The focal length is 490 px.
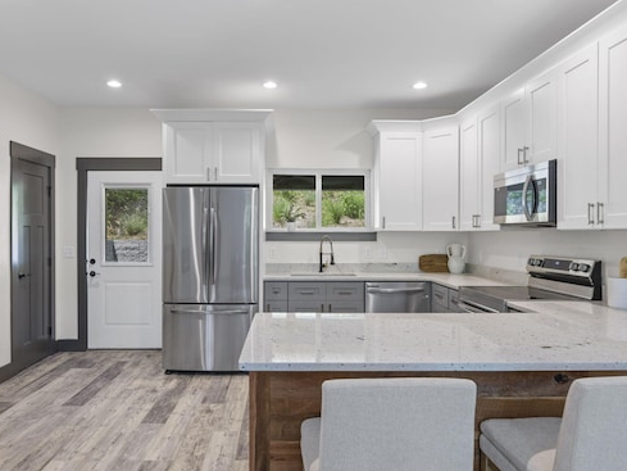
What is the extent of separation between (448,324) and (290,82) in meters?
2.82

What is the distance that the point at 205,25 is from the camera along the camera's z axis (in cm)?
310

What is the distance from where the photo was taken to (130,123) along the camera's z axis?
5.03m

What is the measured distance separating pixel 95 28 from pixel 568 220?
3.15 m

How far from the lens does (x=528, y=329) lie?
6.59 ft

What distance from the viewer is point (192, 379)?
13.7ft

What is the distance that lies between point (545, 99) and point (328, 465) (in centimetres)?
268

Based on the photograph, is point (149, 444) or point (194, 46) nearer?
point (149, 444)

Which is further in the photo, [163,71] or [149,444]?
[163,71]

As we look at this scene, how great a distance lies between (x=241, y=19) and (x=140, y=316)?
330 centimetres

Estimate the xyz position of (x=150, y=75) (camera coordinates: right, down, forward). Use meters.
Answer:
(-1.36, -1.33, 4.02)

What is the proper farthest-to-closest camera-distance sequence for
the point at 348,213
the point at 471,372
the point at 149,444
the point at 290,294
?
1. the point at 348,213
2. the point at 290,294
3. the point at 149,444
4. the point at 471,372

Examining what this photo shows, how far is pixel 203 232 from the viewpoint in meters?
4.26

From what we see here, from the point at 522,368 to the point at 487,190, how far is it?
2.62 m

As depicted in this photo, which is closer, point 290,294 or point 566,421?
point 566,421

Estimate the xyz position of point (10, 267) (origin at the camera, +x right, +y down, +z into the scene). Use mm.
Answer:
(-2647, 280, 4116)

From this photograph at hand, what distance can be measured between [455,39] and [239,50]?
4.96ft

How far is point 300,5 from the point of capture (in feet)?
9.42

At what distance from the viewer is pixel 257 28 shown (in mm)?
3170

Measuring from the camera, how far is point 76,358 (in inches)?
186

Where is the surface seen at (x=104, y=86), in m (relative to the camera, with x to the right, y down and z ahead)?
(-1.88, -1.33, 4.31)

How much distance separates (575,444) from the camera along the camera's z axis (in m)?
1.17

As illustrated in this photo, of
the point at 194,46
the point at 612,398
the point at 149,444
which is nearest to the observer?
the point at 612,398
